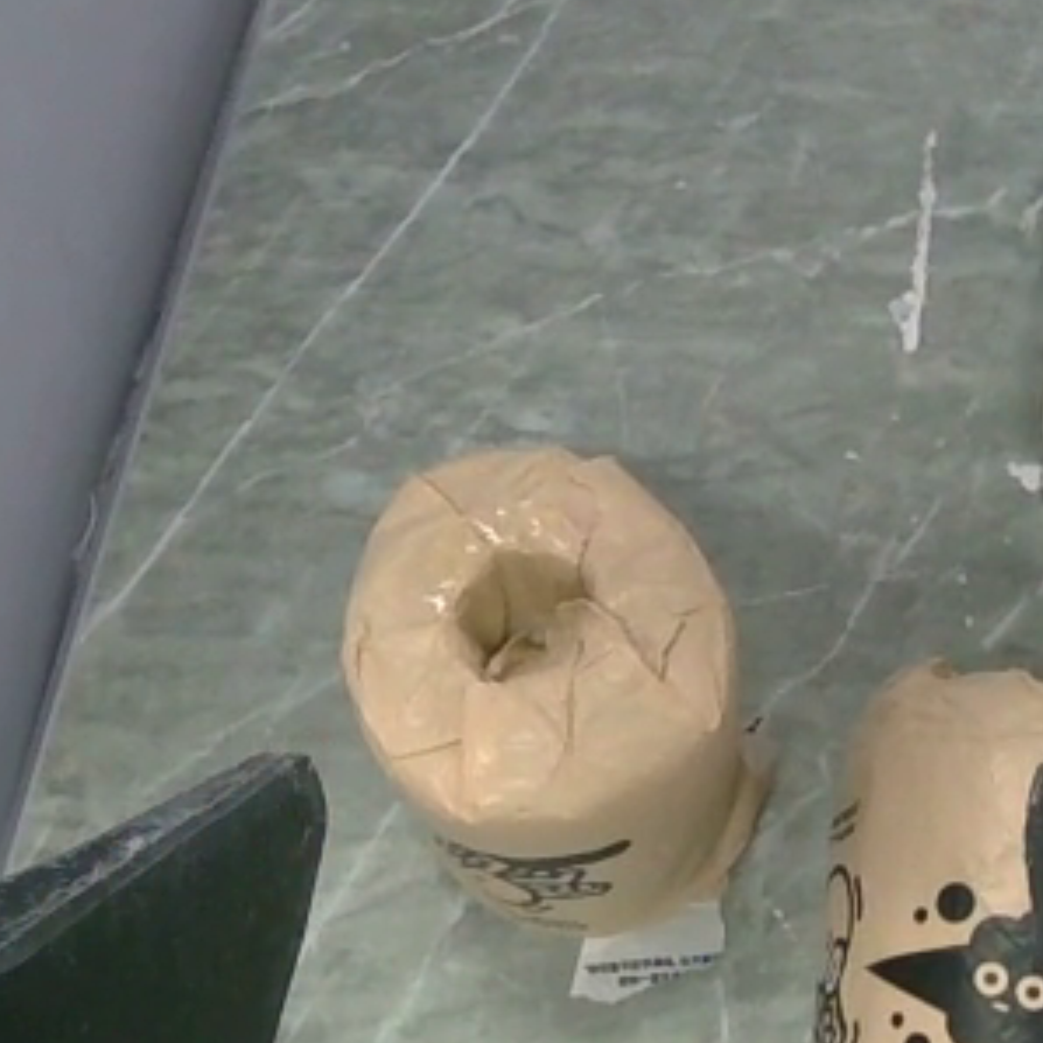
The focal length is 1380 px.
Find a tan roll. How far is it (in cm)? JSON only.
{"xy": [537, 659], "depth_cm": 35.5}
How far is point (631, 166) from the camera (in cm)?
54.4
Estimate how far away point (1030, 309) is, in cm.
52.1
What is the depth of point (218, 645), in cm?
46.8
